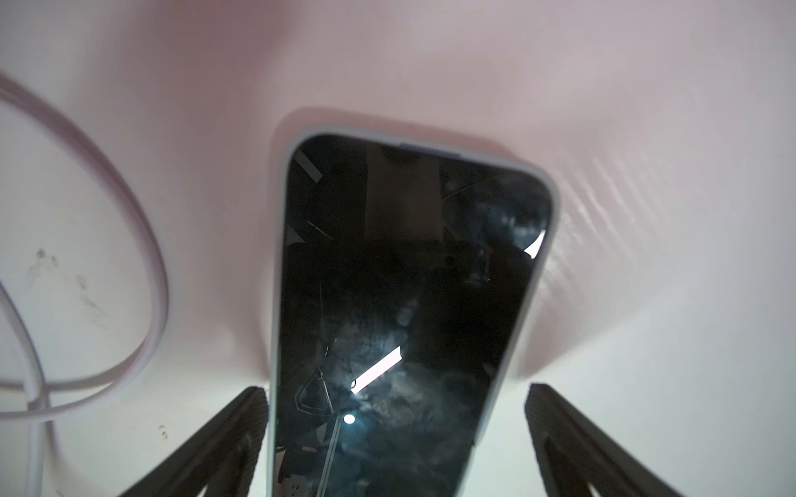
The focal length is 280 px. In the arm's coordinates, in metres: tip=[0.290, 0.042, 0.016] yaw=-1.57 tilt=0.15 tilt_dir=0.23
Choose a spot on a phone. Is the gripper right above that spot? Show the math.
Phone: pixel (418, 226)
Spot straight below the gripper: (394, 401)
Offset right in the image ≈ 0.006 m
Offset up in the image ≈ 0.058 m
Image right, in the arm's axes = (cos(yaw), sin(yaw)) = (cos(-1.57), sin(-1.57)) = (0.001, -1.000)
Image up, in the arm's axes = (-sin(yaw), cos(yaw)) = (1.000, 0.001)
Move = offset right * image right + offset up * image up = 0.006 * (0.001, -1.000) + 0.058 * (1.000, 0.001) = (0.058, -0.006) m
Goal = tip + move = (0.290, 0.042) + (0.058, -0.006) = (0.348, 0.036) m
Length of the move = sqrt(0.058^2 + (-0.006)^2) = 0.058 m
Lined up (within 0.02 m)? 0.058 >= 0.02, so no
